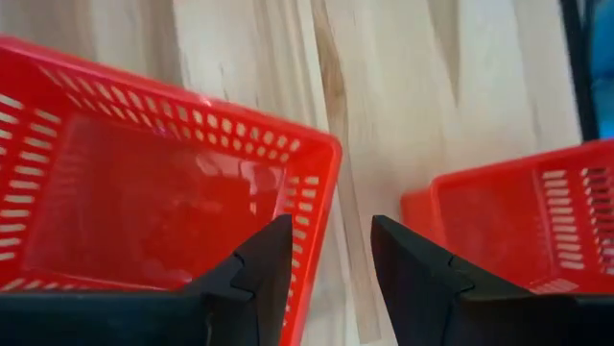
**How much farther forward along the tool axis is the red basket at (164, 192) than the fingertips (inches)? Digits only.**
2.6

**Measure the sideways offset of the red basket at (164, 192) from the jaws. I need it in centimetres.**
left by 9.3

